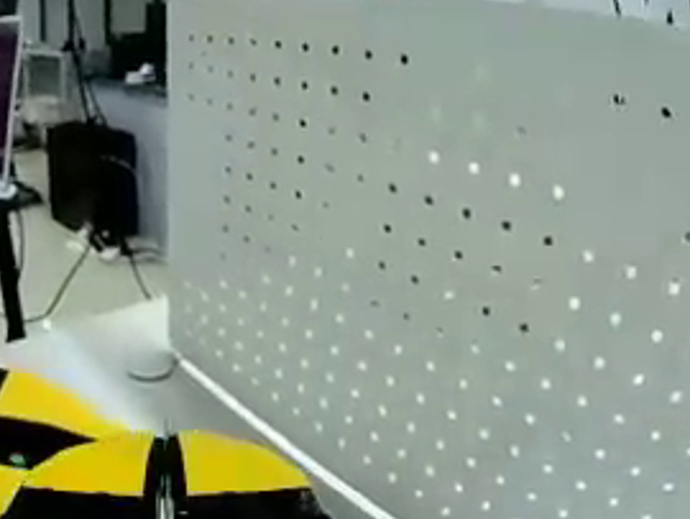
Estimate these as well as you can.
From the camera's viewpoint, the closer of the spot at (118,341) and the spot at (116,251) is the spot at (118,341).
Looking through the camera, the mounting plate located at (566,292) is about 28 cm away.
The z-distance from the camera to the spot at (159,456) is 10 cm.
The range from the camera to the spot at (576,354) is 28 cm.
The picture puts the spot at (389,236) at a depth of 34 cm.
